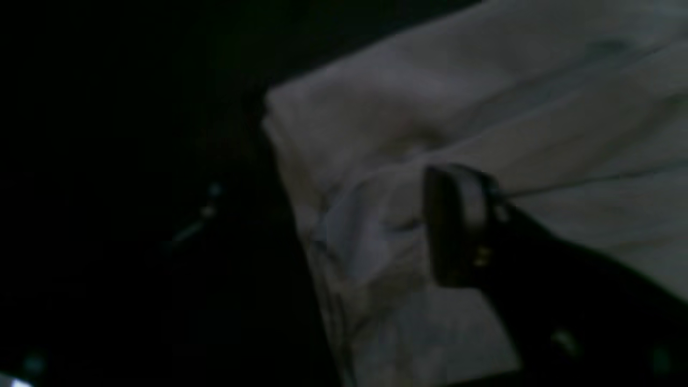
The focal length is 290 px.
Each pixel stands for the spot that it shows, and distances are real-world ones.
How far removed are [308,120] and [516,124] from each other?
0.107 m

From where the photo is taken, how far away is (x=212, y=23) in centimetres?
15.7

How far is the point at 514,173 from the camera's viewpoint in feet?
0.468

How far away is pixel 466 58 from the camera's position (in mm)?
144

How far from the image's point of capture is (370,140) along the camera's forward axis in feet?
0.496

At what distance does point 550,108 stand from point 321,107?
0.377 feet

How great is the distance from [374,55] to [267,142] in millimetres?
74

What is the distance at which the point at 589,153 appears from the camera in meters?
0.143

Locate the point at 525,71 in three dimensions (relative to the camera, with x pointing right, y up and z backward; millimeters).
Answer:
(86, 61, -142)

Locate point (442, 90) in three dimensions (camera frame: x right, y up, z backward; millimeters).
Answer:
(47, 54, -147)

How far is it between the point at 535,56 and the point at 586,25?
0.083 feet

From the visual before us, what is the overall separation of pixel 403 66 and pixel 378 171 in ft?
0.187

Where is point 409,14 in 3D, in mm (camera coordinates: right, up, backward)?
(30, 90, -144)

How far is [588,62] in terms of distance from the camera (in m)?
0.137

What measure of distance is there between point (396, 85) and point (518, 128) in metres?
0.064

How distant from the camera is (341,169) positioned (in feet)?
0.490

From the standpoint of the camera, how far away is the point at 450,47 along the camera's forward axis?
0.473 ft

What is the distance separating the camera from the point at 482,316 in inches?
5.91
